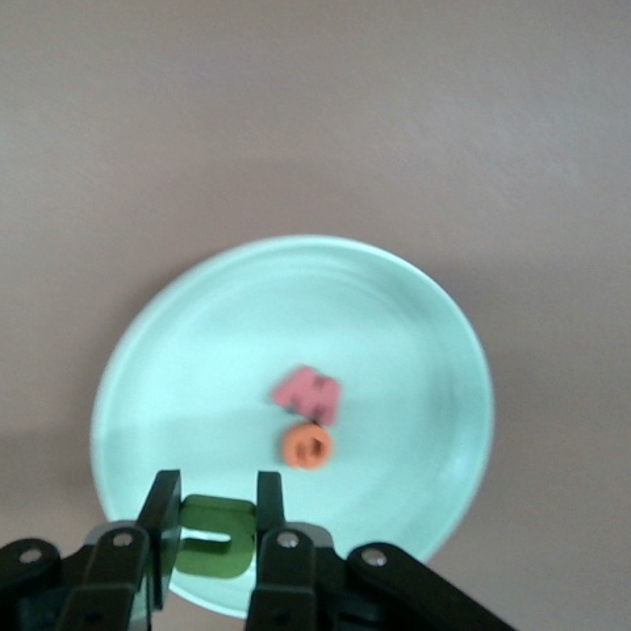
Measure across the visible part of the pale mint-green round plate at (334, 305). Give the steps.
True span: about 19.5 cm
Edge pixels: (111, 360), (491, 420)
Apparent span = sqrt((491 - 111)^2 + (420 - 360)^2) = 385 px
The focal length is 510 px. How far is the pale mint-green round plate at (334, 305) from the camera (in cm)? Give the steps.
Distance = focal length * true span / apparent span = 510 * 19.5 / 385 = 25.8 cm
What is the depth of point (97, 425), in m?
0.23
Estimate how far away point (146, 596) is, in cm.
11.0
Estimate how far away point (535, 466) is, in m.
0.30
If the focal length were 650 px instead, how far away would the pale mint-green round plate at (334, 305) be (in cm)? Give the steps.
Distance = focal length * true span / apparent span = 650 * 19.5 / 385 = 32.9 cm
